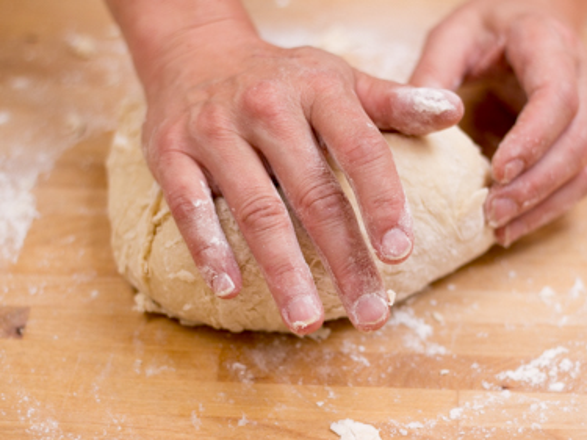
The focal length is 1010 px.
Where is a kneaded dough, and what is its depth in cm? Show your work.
Pixel: (191, 301)
Endpoints: (113, 251), (482, 213)
Size in pixels = √((482 − 113)² + (251 − 213)²) = 371 px
Real size ≈ 23.5 cm
Distance from the camera = focal length × real size / size in pixels = 1010 × 23.5 / 371 = 64.0 cm
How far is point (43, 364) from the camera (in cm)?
62.8
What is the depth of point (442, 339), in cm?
65.1
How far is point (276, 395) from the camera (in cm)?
61.7
